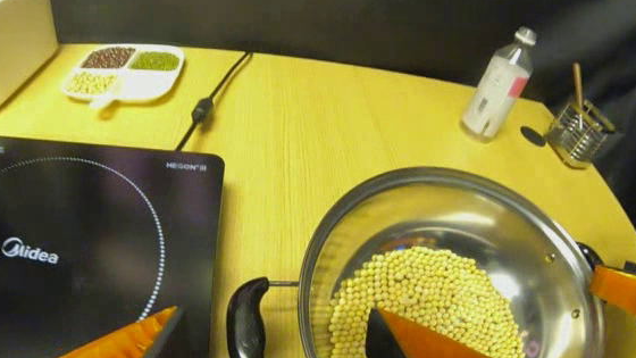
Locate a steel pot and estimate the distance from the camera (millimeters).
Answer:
(462, 216), 296 millimeters

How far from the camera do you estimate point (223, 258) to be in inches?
10.87

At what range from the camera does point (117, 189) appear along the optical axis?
239 mm

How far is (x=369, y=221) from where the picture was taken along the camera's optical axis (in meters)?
0.264

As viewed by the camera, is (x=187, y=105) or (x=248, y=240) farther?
(x=187, y=105)

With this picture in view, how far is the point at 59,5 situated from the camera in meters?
0.411

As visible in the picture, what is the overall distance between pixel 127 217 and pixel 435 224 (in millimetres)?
241

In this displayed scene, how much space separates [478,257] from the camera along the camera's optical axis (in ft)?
0.952

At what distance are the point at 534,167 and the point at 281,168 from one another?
0.377 m

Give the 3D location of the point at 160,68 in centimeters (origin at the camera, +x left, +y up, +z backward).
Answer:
(20.8, 16.7, -43.1)

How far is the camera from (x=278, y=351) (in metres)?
0.227

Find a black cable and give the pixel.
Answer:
(203,108)

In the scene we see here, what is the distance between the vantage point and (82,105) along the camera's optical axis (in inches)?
14.36

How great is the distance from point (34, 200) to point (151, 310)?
5.28 inches

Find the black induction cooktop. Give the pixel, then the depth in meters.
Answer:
[53,261], 0.182 meters

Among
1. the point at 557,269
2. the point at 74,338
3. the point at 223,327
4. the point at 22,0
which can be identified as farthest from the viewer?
the point at 22,0

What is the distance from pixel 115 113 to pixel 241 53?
235mm

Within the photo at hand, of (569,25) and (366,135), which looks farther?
(569,25)

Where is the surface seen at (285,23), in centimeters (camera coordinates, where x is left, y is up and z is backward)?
(4.4, 26.5, -49.8)

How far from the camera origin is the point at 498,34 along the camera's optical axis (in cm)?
51.4
